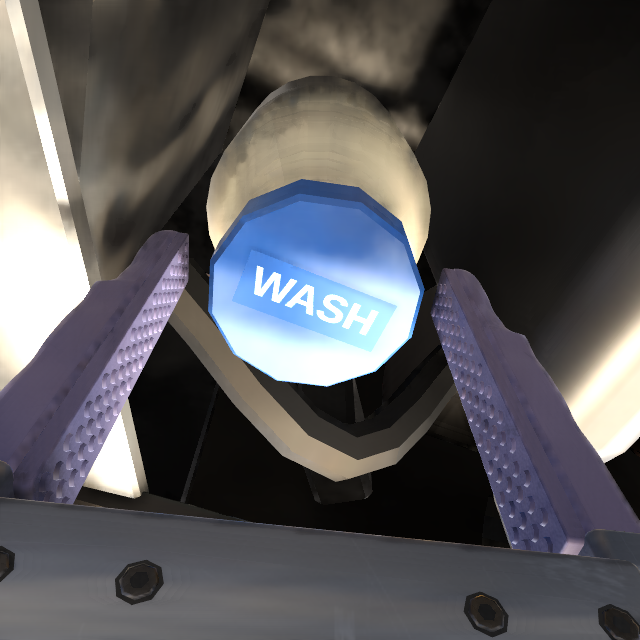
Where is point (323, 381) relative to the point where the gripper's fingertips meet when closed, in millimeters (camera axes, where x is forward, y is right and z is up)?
(-2, 3, -34)

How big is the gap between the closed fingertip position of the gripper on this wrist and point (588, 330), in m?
0.09

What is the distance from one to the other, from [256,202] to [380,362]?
0.06 m

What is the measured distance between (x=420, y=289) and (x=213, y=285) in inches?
2.34

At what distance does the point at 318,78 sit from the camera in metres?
0.26

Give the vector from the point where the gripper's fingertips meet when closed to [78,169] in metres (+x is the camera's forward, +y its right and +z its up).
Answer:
(0.010, -0.081, 0.037)

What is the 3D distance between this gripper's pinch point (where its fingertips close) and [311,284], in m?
0.02

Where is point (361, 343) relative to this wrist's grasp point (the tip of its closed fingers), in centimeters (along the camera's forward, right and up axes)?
(-1.0, 1.4, -2.2)

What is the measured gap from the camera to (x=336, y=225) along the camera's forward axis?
0.14m

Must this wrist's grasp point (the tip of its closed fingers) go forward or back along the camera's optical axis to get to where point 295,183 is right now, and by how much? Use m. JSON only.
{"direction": "back", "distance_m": 0.021}

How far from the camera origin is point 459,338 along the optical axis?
0.14 meters

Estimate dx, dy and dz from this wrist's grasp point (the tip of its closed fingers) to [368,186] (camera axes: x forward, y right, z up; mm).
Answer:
(4, 18, 29)

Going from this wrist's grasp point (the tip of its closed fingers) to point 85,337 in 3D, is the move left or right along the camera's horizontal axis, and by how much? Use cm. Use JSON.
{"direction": "left", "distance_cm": 4.6}

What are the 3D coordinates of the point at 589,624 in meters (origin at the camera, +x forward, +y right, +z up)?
(0.057, 0.029, -0.033)

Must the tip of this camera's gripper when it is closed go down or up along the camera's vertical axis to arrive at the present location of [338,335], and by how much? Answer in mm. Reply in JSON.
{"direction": "down", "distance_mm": 19}

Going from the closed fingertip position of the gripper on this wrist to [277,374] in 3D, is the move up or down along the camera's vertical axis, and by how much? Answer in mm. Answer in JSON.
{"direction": "down", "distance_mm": 32}

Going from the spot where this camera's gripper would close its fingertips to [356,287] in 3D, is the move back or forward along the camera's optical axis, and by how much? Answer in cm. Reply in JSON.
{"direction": "back", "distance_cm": 1.9}

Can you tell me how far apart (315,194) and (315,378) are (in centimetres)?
5.9

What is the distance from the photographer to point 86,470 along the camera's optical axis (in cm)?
9.4

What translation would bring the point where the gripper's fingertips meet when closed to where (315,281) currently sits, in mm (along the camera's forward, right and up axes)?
(-20, 1, -4)
